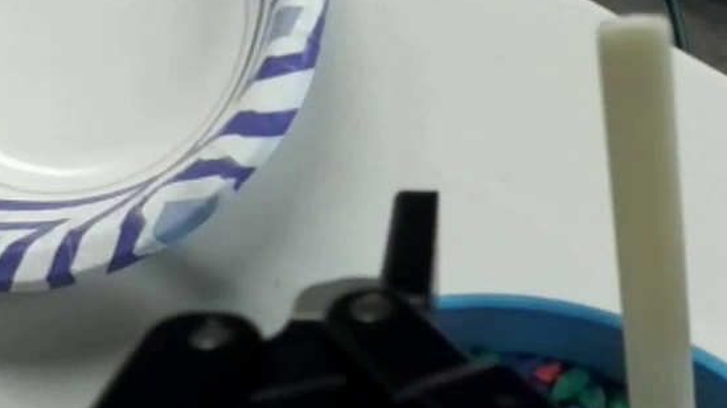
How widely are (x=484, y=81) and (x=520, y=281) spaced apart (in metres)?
0.05

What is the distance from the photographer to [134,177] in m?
0.26

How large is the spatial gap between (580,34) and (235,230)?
10.6 centimetres

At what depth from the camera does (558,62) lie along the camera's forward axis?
25.5 cm

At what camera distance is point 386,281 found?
0.13 meters

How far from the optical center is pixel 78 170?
0.27 metres

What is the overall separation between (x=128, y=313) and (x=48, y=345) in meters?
0.02

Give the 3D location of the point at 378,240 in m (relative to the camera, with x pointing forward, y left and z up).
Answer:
(0.257, -0.004, -0.010)

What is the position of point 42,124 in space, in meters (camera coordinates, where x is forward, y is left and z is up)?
(0.268, 0.085, 0.022)

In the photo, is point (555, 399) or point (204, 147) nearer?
point (555, 399)

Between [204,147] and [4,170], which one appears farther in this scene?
[4,170]

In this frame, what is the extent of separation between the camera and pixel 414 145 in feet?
0.84

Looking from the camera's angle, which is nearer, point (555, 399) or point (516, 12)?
point (555, 399)

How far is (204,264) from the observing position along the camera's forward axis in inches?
10.31

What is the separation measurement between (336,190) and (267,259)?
0.03m

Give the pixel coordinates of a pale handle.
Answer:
(647, 204)

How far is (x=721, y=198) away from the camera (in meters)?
0.25

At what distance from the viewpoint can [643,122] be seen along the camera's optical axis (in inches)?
5.21
